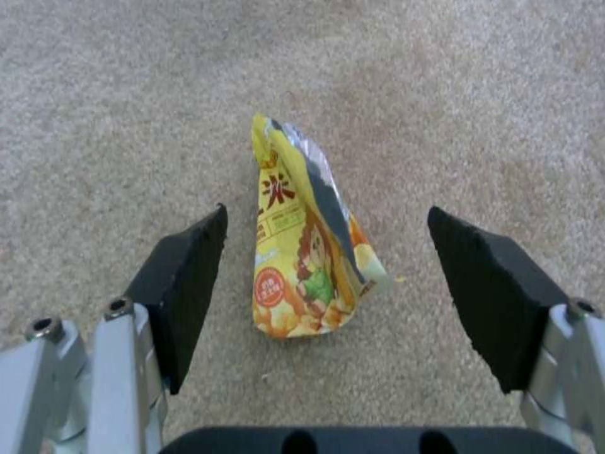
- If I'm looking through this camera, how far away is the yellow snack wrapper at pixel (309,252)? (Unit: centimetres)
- Roughly 16.4cm
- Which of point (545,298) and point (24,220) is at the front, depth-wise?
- Point (545,298)
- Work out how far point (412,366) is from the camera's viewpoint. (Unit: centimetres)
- Roughly 16.2cm
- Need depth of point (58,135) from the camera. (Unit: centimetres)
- Roughly 20.0cm
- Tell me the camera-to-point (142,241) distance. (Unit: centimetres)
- Roughly 17.8cm
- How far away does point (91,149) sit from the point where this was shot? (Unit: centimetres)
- Roughly 19.8cm
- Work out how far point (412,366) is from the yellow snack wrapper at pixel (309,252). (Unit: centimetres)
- Roughly 7.2cm
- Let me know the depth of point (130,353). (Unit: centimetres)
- Roughly 6.6cm
